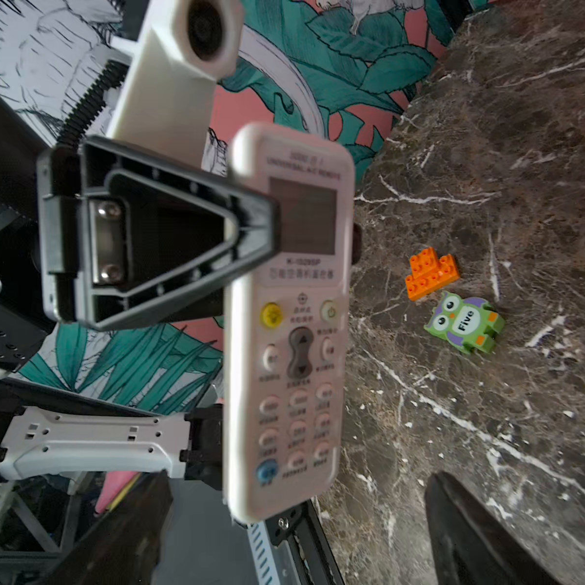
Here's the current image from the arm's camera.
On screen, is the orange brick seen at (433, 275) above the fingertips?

Yes

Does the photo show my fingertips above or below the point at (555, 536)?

Above

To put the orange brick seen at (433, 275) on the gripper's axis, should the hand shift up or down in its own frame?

down

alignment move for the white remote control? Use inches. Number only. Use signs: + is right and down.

[-0.1, -1.4]

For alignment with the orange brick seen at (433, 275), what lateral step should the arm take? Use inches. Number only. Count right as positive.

6.9

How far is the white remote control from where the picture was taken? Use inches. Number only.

4.5

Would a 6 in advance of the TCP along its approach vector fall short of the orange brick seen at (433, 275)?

Yes

